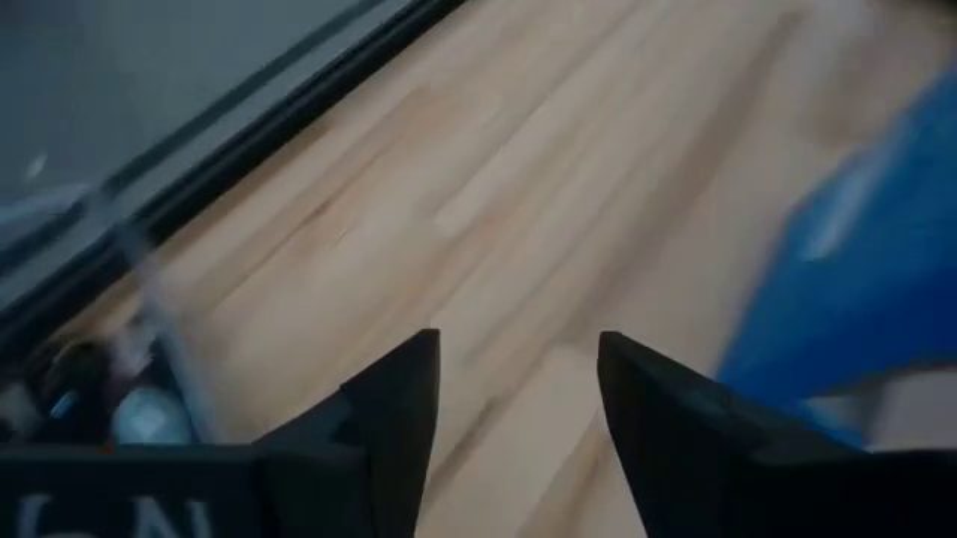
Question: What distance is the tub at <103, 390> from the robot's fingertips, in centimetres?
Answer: 28.5 cm

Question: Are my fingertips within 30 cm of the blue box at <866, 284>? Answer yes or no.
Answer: Yes

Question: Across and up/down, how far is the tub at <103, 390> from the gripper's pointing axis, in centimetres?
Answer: Left by 22.8 cm, then down by 10.1 cm

